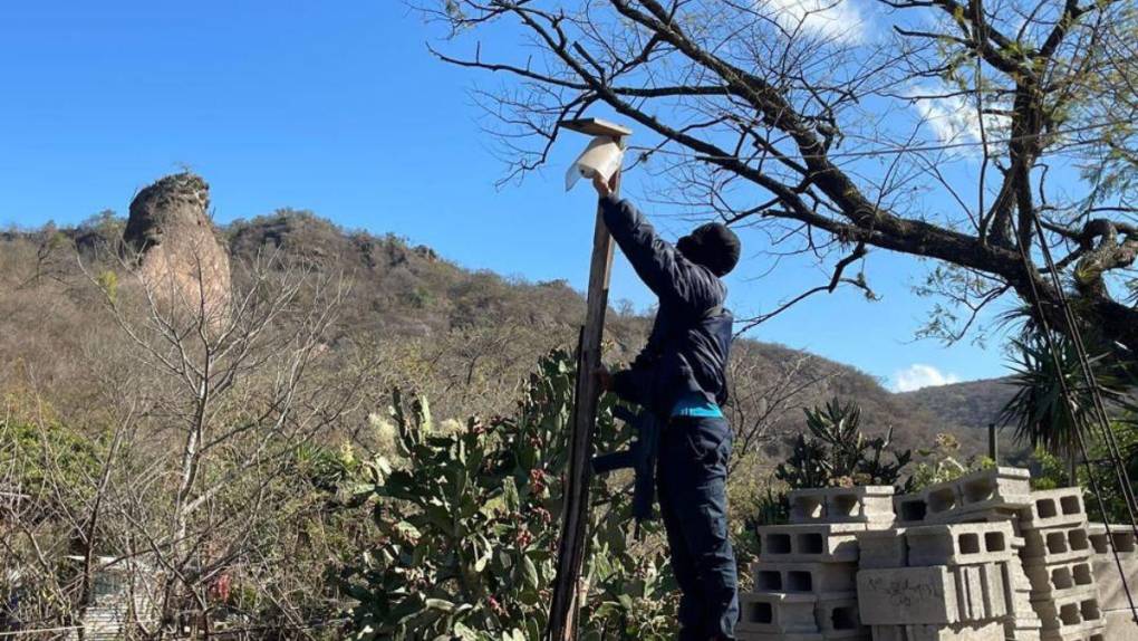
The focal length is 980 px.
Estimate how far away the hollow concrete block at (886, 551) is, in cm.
528.9
